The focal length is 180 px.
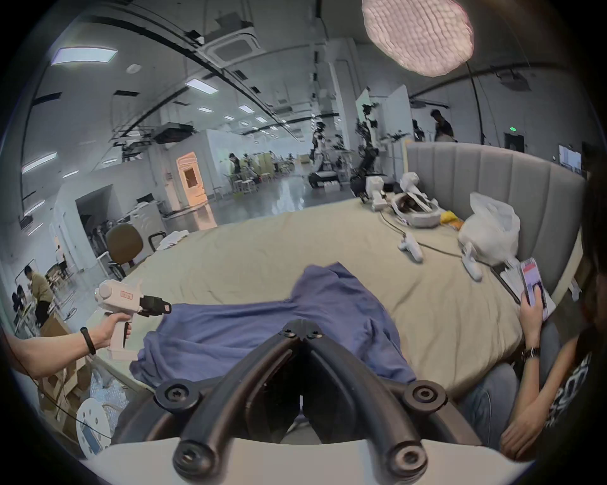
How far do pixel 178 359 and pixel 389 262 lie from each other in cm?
64.9

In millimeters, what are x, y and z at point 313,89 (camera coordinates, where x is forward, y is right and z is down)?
(5688, 423, -6374)

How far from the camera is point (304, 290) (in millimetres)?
468

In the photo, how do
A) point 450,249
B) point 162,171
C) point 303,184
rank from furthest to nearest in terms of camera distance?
1. point 162,171
2. point 303,184
3. point 450,249

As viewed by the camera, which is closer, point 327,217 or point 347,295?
point 347,295

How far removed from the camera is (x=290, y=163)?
663.2cm

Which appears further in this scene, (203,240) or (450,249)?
(203,240)

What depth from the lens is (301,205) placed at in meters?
3.20

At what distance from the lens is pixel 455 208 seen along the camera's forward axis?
0.64m

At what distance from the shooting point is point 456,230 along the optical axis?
56.7cm

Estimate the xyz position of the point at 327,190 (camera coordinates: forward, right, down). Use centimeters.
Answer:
(363.1, 49.0, -110.1)

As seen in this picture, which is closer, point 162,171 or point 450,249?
point 450,249

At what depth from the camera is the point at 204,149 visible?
573.3 centimetres

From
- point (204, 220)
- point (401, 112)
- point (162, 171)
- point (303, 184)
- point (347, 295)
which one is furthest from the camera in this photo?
point (162, 171)

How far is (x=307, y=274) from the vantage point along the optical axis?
0.51 metres

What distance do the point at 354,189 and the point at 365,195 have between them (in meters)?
1.78

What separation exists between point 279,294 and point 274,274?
10.4 centimetres

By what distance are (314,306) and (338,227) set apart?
486 mm

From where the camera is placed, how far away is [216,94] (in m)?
4.87

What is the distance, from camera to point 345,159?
164.50 inches

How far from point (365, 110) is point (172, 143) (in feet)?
25.05

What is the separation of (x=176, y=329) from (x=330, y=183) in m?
3.68

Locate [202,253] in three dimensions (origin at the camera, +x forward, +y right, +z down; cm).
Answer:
(85.5, -53.6, 5.8)
